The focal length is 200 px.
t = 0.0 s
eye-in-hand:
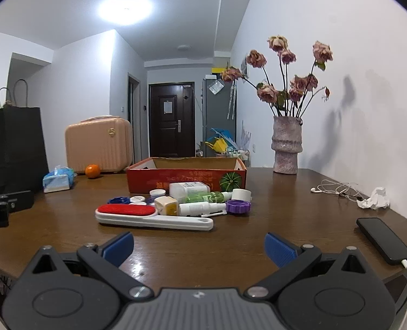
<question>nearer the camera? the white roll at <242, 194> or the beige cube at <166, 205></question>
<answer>The beige cube</answer>
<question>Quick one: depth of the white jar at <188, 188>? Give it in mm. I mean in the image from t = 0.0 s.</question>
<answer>442 mm</answer>
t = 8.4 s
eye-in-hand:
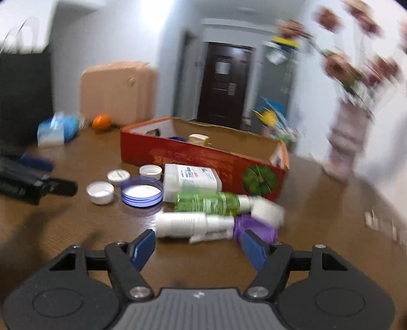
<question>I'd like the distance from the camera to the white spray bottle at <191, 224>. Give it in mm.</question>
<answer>218 mm</answer>
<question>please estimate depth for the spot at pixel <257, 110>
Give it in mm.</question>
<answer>2843 mm</answer>
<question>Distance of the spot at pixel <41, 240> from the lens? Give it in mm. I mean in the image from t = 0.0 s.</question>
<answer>257 mm</answer>
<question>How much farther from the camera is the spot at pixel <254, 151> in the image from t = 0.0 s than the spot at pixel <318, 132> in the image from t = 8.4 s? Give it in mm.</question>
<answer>744 mm</answer>
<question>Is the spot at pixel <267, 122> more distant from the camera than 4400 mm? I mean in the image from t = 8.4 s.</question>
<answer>No</answer>
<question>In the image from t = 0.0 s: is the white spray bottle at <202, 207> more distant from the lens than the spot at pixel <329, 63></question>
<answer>No</answer>
